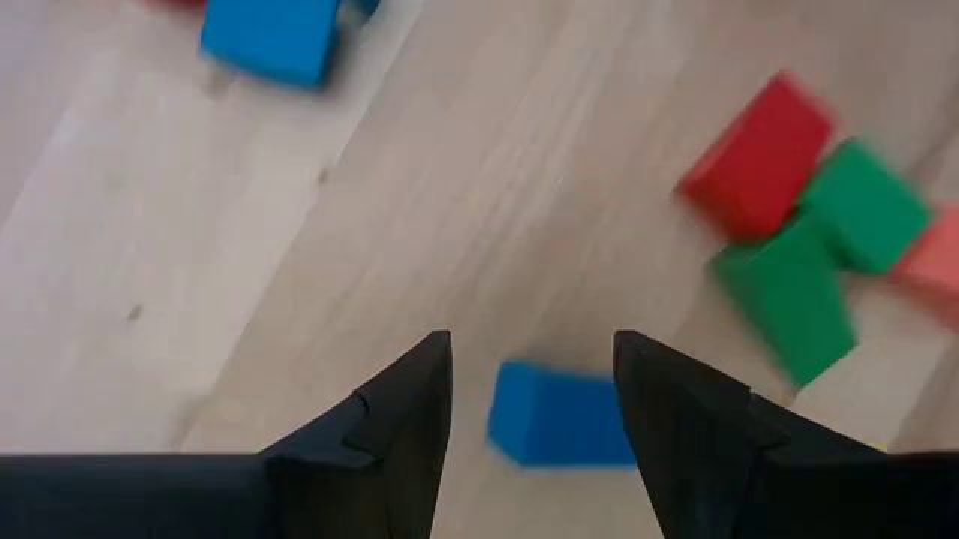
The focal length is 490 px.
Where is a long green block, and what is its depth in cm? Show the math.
Location: (776, 271)
Endpoints: (754, 324), (834, 267)
Size in pixels = sqrt((834 - 754)^2 + (324 - 267)^2) = 98 px
Actual size: about 3.2 cm
Distance = focal length * actual size / size in pixels = 490 * 3.2 / 98 = 16.0 cm
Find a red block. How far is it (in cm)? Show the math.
Location: (743, 184)
Endpoints: (715, 221), (818, 103)
Size in pixels = sqrt((818 - 715)^2 + (221 - 103)^2) = 157 px
Actual size: about 5.2 cm
Distance = focal length * actual size / size in pixels = 490 * 5.2 / 157 = 16.2 cm
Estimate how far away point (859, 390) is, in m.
0.18
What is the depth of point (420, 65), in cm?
17.4
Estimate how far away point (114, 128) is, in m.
0.17
